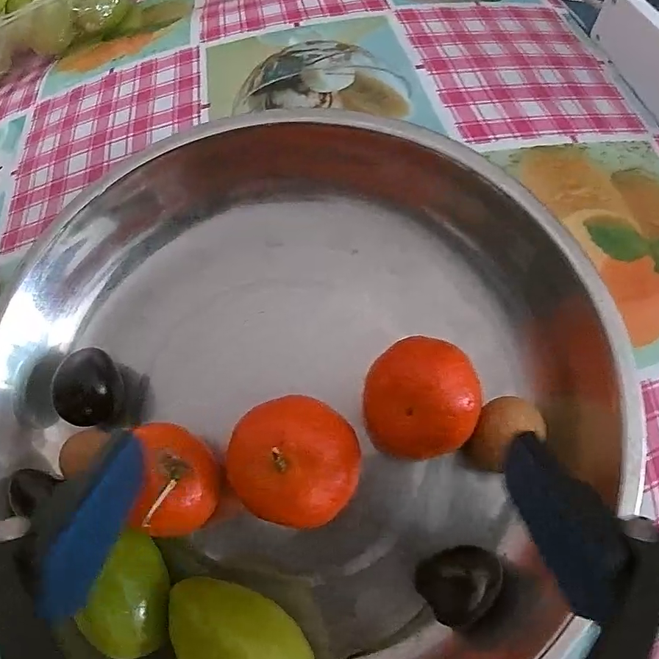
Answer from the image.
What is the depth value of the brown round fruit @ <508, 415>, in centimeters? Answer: 12.6 centimeters
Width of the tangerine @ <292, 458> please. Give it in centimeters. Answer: 3.8 centimeters
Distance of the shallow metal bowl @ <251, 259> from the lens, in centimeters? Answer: 17.8 centimeters
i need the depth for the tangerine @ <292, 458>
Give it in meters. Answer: 0.115 meters
